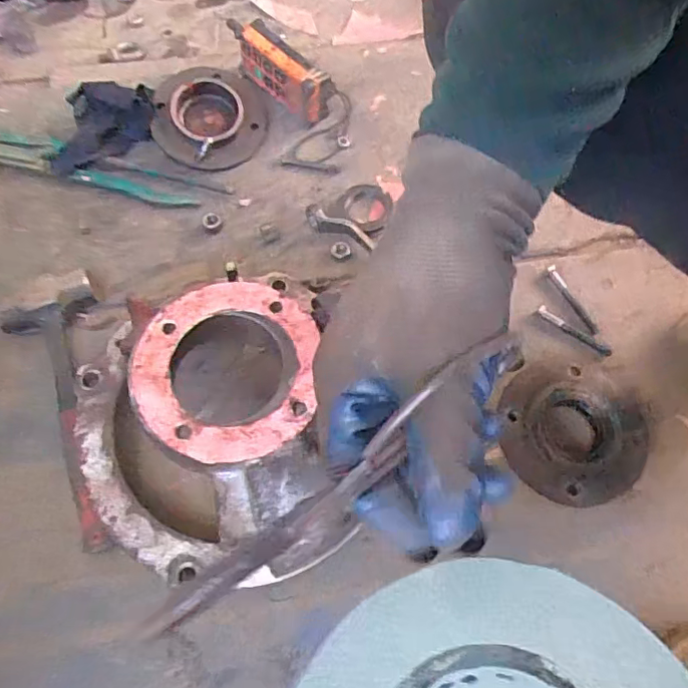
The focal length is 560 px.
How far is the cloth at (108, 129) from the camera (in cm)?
77.1
